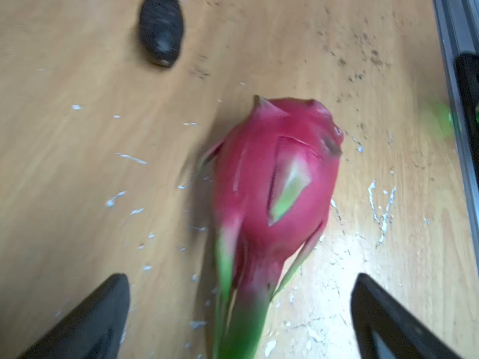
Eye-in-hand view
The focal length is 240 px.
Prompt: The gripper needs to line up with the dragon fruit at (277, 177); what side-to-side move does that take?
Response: 2.8 cm to the right

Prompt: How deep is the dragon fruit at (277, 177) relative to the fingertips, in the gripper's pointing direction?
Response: 6.0 cm

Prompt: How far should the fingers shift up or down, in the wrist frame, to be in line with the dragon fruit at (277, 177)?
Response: 0.7 cm up

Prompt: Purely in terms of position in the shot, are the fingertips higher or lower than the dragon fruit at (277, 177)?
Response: lower

